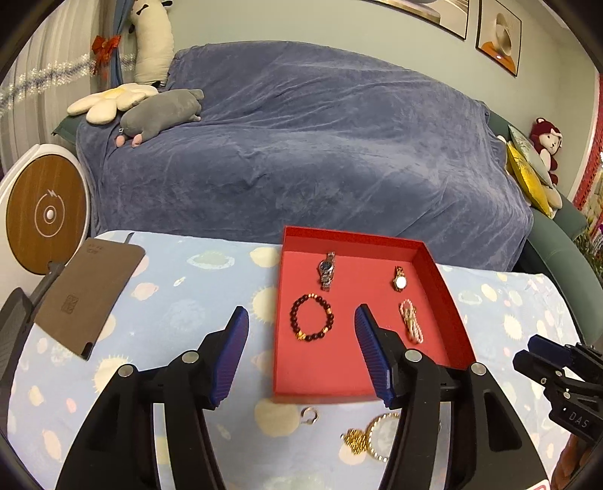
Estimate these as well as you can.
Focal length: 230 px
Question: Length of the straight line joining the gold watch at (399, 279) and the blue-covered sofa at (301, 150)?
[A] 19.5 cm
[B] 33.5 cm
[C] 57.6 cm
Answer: C

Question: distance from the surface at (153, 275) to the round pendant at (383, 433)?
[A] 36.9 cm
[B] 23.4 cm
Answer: A

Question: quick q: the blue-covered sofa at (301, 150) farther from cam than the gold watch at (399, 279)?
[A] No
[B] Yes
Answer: B

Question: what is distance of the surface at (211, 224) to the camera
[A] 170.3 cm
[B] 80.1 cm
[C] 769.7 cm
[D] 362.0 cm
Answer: B

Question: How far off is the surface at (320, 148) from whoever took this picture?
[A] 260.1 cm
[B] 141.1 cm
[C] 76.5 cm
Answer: C

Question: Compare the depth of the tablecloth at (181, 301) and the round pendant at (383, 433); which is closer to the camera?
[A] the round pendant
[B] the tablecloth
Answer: A

